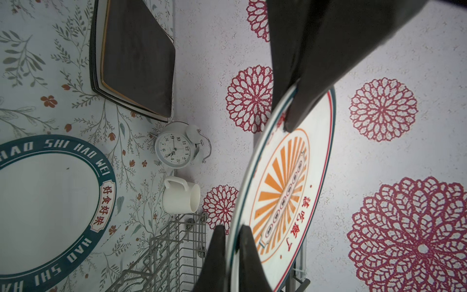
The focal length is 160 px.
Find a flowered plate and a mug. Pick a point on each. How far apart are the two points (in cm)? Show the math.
Flowered plate: pixel (286, 171), depth ≈ 14.0 cm
Mug: pixel (182, 193), depth ≈ 47.3 cm
Difference in the image plane ≈ 21.9 cm
Depth difference = 47.3 − 14.0 = 33.3 cm
Straight-line distance = √(difference in the image plane² + depth difference²) = √(21.9² + 33.3²) = 39.9 cm
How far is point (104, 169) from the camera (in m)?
0.30
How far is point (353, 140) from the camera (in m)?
0.49
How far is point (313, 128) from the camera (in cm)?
15.5
